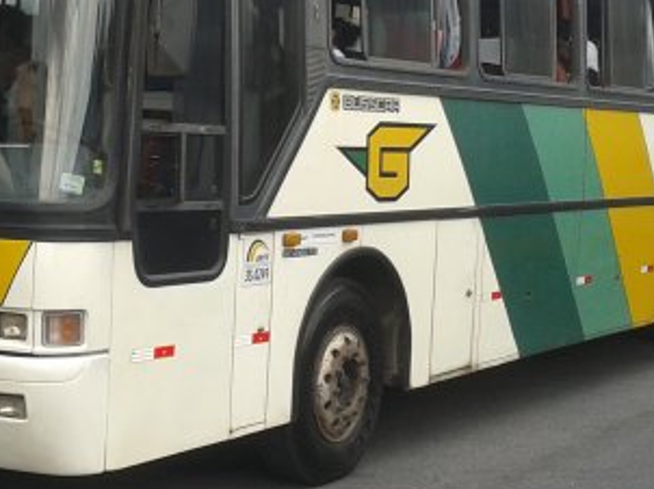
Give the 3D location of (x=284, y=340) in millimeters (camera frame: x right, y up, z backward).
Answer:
(-205, -463, -6405)

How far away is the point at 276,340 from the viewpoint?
6.34m

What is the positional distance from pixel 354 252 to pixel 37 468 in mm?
2296

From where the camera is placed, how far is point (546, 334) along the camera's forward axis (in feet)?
29.9

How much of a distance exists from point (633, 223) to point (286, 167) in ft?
15.5

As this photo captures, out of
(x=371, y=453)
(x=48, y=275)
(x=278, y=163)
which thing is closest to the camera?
(x=48, y=275)

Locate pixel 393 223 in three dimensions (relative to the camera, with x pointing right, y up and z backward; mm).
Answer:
(357, 114, -7316)

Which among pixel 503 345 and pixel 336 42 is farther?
pixel 503 345

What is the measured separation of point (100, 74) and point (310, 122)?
148 centimetres

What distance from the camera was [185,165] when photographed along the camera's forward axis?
5.75 metres

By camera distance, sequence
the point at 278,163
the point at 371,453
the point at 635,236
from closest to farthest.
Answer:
the point at 278,163 < the point at 371,453 < the point at 635,236

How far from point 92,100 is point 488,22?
3580 millimetres

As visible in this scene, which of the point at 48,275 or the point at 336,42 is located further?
the point at 336,42

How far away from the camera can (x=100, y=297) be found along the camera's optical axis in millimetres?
5275

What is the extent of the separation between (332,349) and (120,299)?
176 cm

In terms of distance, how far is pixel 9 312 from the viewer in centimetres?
520

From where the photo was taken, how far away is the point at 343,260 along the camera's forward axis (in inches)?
270

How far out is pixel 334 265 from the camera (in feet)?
22.3

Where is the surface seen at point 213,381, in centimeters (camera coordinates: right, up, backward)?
(-51, -61, -591)

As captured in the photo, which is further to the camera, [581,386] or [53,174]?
[581,386]

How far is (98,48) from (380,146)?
2.20m

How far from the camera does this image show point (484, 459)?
7.90m

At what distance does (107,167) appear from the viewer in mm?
5316
